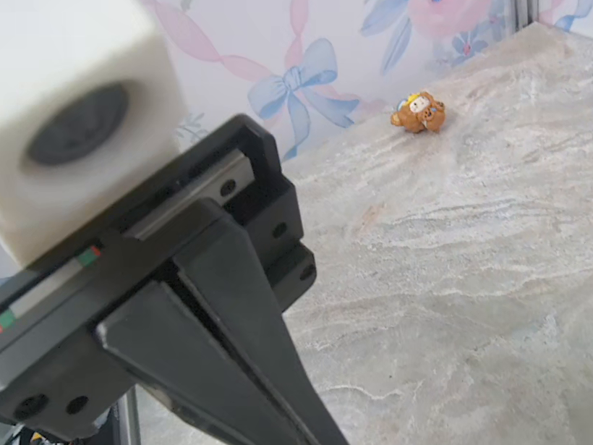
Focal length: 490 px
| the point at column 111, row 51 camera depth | 0.075 meters |
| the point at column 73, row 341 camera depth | 0.128 meters |
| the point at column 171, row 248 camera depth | 0.137 meters |
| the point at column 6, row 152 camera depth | 0.075 meters |
